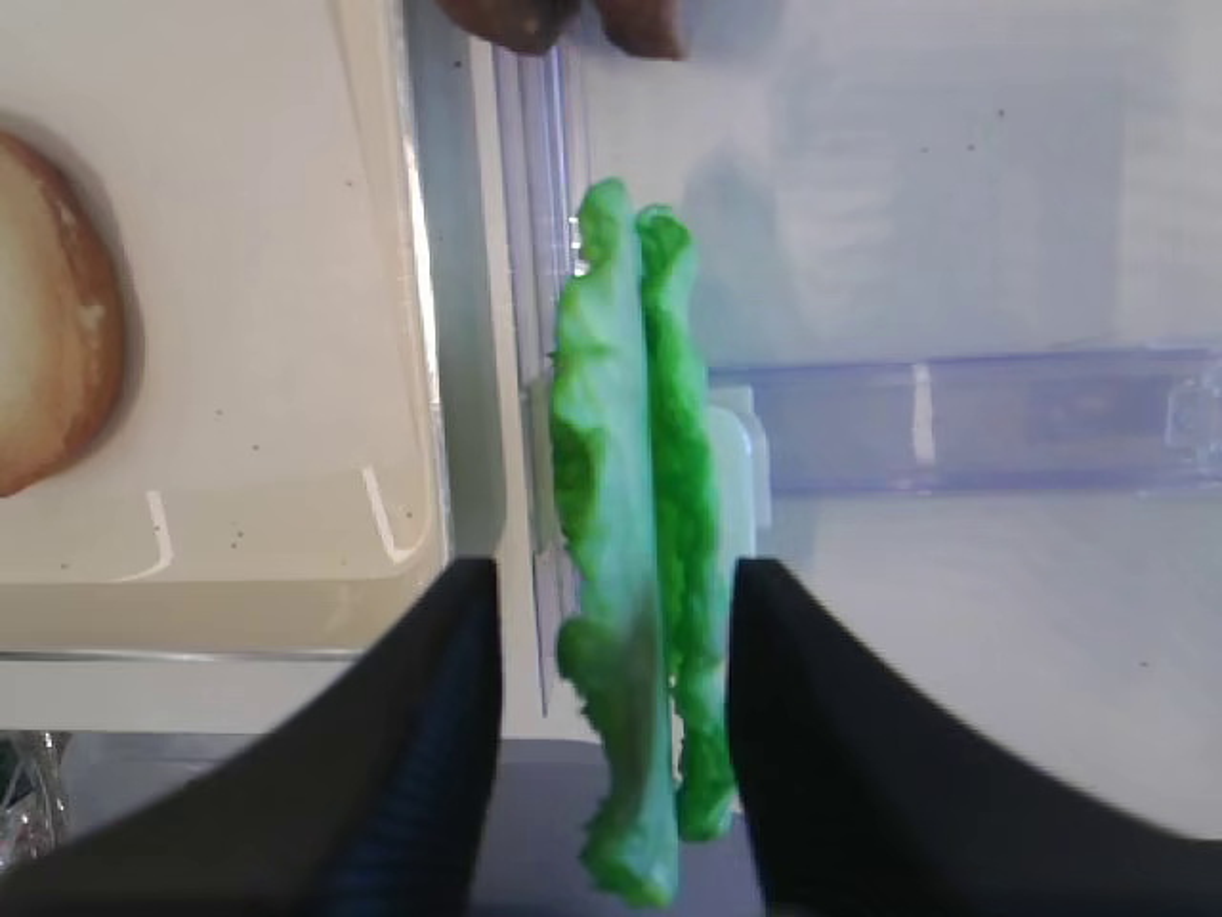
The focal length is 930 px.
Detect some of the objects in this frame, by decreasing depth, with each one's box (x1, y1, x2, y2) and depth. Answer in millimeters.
beige plastic tray: [0, 0, 447, 653], 246 mm
brown bread bun: [0, 132, 124, 497], 225 mm
clear plastic container: [496, 0, 1222, 674], 219 mm

